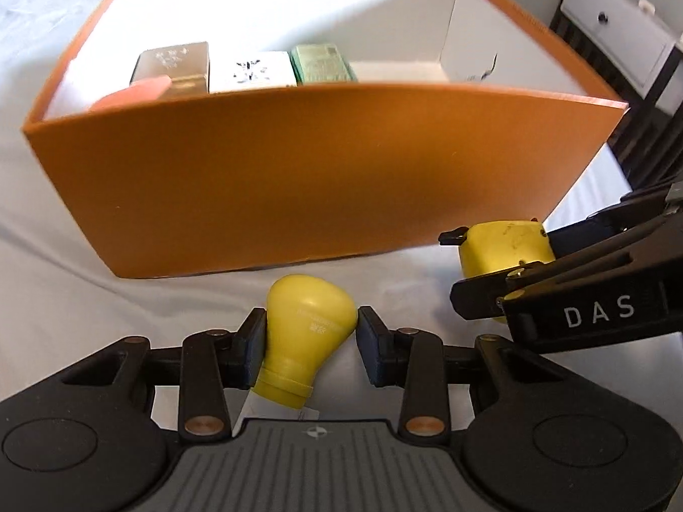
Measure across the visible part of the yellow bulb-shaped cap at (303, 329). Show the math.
Actual span ≈ 5.0 cm
Opposite edges: (274, 401), (324, 279)
Span in the image = √((324 - 274)² + (401 - 279)²) = 132 px
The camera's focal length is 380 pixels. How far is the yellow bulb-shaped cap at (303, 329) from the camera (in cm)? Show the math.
Depth = focal length × actual span / span in the image = 380 × 5.0 / 132 = 14.4 cm
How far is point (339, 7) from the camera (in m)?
0.301
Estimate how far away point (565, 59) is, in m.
0.201
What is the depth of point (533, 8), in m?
0.830
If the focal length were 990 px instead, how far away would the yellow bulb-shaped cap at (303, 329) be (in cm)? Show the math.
Depth = focal length × actual span / span in the image = 990 × 5.0 / 132 = 37.5 cm
